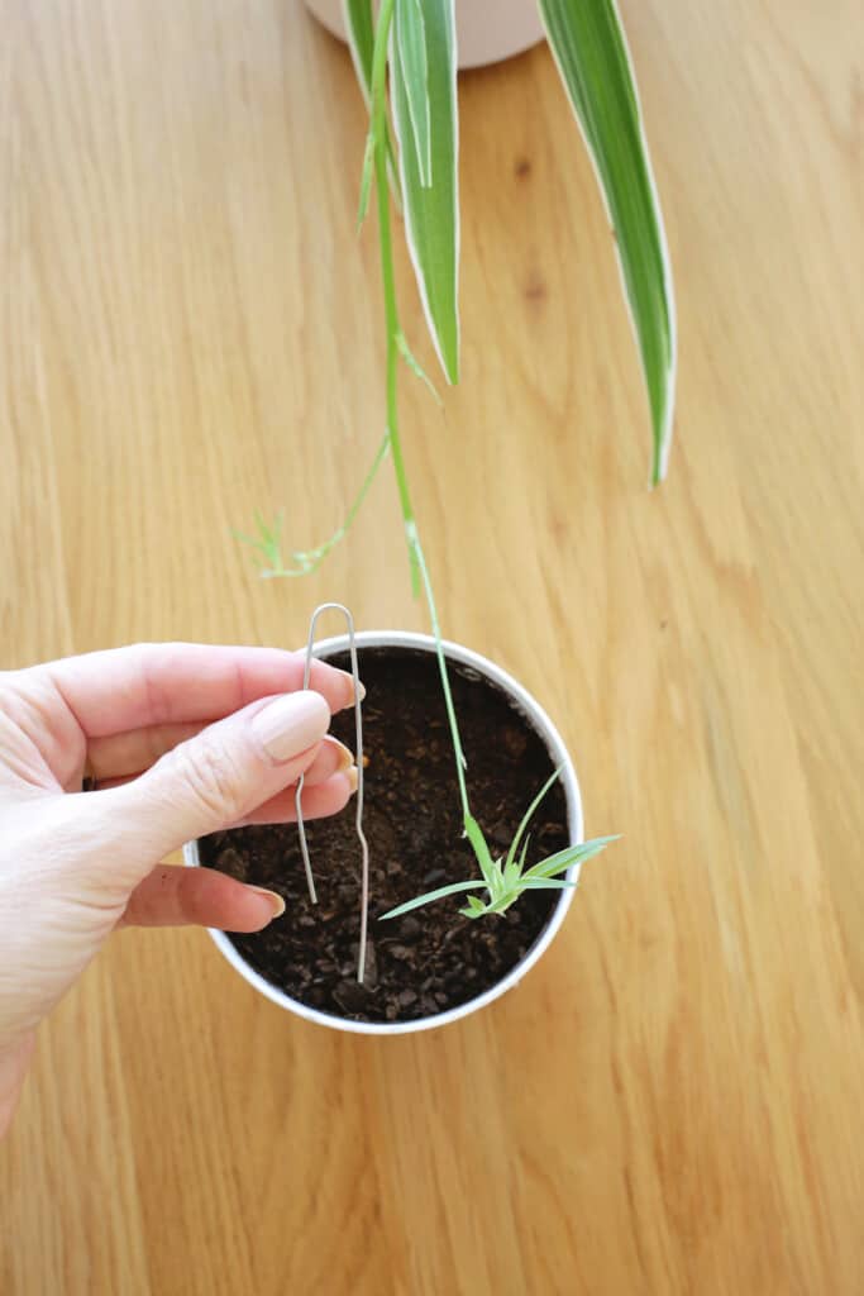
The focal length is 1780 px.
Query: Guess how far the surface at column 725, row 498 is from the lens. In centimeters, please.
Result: 54.0 centimeters, roughly.
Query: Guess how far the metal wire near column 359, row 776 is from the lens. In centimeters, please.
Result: 43.7 centimeters, roughly.
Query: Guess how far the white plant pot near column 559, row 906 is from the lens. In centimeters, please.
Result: 45.5 centimeters, roughly.
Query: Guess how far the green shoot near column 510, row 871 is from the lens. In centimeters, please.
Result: 41.5 centimeters, roughly.
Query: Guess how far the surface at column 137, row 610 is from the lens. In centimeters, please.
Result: 53.1 centimeters, roughly.
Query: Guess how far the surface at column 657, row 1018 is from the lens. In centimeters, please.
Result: 51.6 centimeters, roughly.
